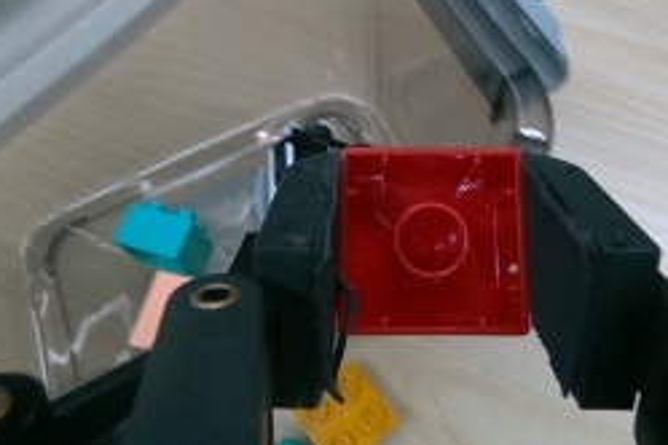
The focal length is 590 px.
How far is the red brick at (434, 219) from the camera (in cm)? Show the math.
Real span ≈ 3.0 cm
Edges: (434, 151), (434, 333)
Span in pixels = 333 − 151 = 182 px
Depth = focal length × real span / span in pixels = 590 × 3.0 / 182 = 9.7 cm
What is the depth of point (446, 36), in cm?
20.1
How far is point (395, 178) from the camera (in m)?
0.097
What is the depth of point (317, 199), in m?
0.084
